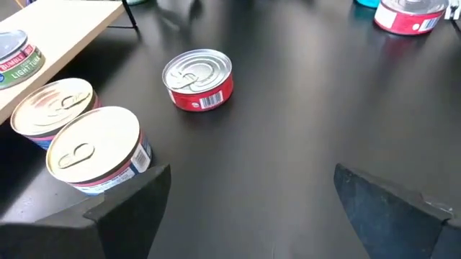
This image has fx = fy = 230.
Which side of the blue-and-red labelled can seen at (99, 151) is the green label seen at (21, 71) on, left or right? Left
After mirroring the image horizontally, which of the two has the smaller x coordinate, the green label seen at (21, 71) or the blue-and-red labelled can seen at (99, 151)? The blue-and-red labelled can
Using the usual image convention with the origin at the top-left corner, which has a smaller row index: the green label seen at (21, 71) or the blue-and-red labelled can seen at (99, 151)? The green label
